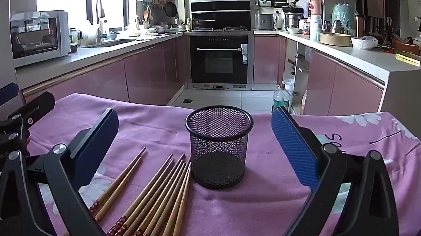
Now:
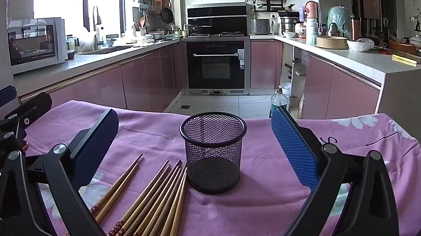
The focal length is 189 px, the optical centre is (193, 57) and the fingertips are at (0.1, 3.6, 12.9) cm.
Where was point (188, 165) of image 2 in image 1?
[192, 159]
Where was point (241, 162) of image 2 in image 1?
[246, 156]
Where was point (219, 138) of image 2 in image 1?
[224, 133]
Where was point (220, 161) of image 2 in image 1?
[225, 155]
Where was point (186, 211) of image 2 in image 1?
[190, 207]
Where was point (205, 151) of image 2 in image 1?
[211, 145]
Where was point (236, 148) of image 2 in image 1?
[242, 142]
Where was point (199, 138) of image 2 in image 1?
[204, 132]
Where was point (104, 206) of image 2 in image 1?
[106, 202]
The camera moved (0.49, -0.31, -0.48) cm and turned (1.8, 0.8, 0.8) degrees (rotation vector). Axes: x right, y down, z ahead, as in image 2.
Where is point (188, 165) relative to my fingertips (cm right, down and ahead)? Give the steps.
Same point in image 1: (192, 159)
Lens distortion: too large to triangulate
Depth by eye: about 23.1 cm
Right of the camera: about -0.7 cm
Down from the camera: about 15.1 cm
Offset = (right, down, depth) - fingertips = (-0.7, 15.1, 23.1) - (0.1, 3.6, 12.9) = (-0.8, 11.5, 10.2) cm
Between the fingers? no
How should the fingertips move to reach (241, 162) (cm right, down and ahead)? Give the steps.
Same point in image 1: (246, 156)
Lens distortion: too large to triangulate
Depth by eye: about 26.7 cm
Right of the camera: about 7.9 cm
Down from the camera: about 17.2 cm
Offset = (right, down, depth) - fingertips = (7.9, 17.2, 26.7) - (0.1, 3.6, 12.9) = (7.8, 13.6, 13.8) cm
Between the fingers? no
